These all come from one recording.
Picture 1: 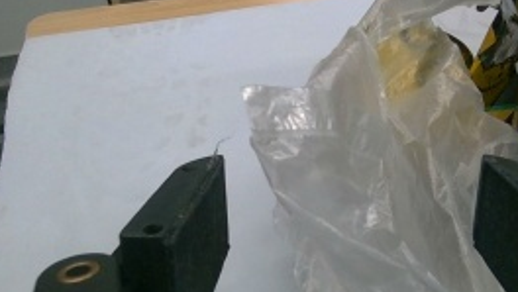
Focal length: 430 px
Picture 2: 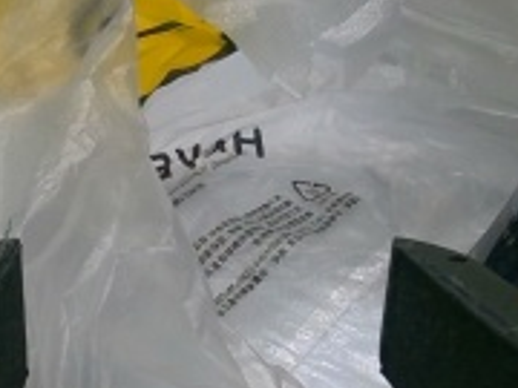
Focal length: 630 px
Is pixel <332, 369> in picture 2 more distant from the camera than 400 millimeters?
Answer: No.
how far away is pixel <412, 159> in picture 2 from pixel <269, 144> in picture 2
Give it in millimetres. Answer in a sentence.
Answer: It's about 65 millimeters.
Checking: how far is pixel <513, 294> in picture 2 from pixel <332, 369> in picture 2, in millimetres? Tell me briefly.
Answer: Somewhere around 131 millimeters.
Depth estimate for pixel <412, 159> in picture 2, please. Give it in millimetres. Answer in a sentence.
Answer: Pixel <412, 159> in picture 2 sits about 303 millimeters away.
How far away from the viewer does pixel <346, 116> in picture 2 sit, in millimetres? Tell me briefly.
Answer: Around 321 millimeters.
